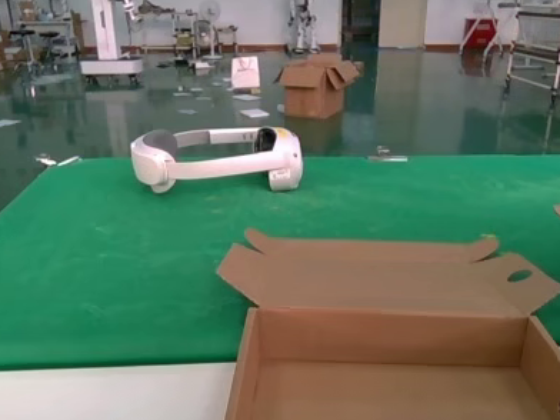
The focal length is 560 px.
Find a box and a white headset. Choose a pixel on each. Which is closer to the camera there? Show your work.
Box: pixel (402, 396), depth ~ 43.7 cm
White headset: pixel (276, 153), depth ~ 90.0 cm
Compare the depths: 43.7 < 90.0
Closer to the camera: box
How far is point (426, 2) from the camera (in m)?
6.51
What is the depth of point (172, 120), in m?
4.15
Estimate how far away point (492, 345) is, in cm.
46.0
